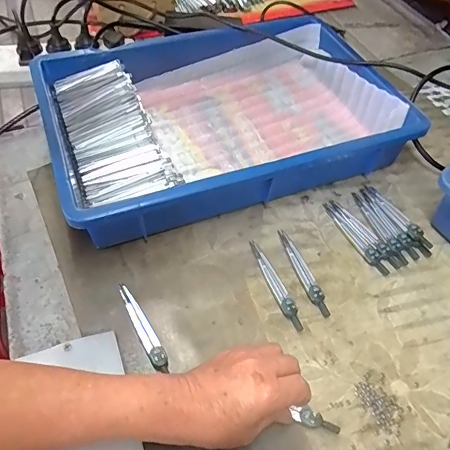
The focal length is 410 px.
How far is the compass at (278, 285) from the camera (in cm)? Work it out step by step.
Endpoints: (251, 240), (301, 331)
Actual size ≈ 11.1 cm
Size in pixels = √((301 − 251)² + (331 − 240)²) = 104 px
Distance from the camera = focal length × actual size / size in pixels = 410 × 11.1 / 104 = 43.8 cm
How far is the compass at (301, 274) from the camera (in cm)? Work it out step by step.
Endpoints: (280, 230), (327, 317)
Actual size ≈ 10.9 cm
Size in pixels = √((327 − 280)² + (317 − 230)²) = 99 px
Distance from the camera = focal length × actual size / size in pixels = 410 × 10.9 / 99 = 45.1 cm
